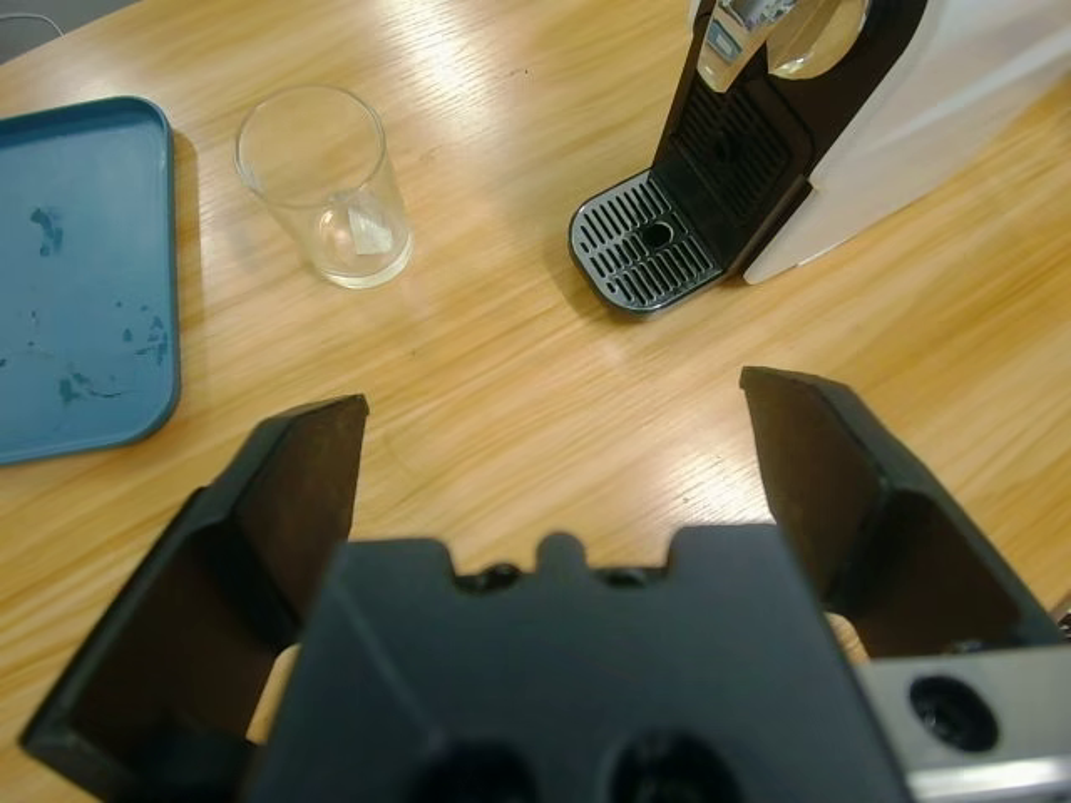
Does the drip tray at (x=638, y=250) have a width larger than 120mm? Reply YES or NO.
=> NO
Please tell me the depth of the white coffee machine as seen from the camera. In millimetres, please. Roughly is fine. Number only.
=> 193
Checking: how far is the drip tray at (x=638, y=250) from my camera right now (millimetres)? Roughly is fine. Number only.
=> 303
